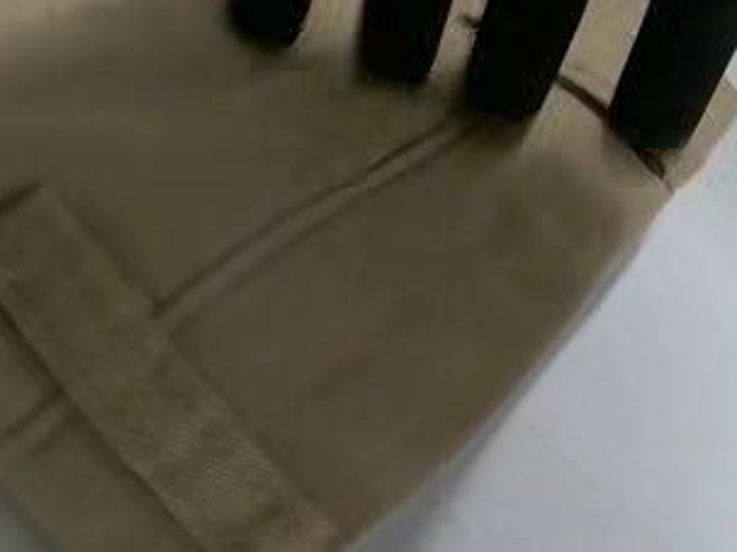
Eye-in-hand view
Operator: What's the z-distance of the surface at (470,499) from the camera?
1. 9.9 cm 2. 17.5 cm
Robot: 2
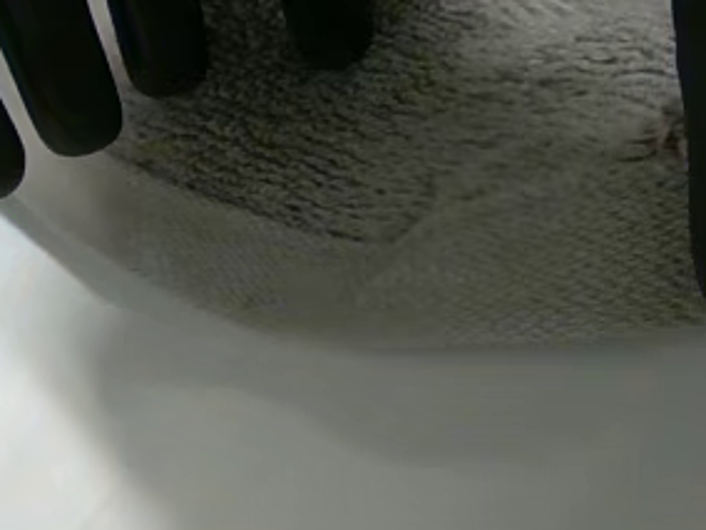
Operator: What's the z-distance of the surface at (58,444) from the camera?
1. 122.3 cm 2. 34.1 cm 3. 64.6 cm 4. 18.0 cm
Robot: 4
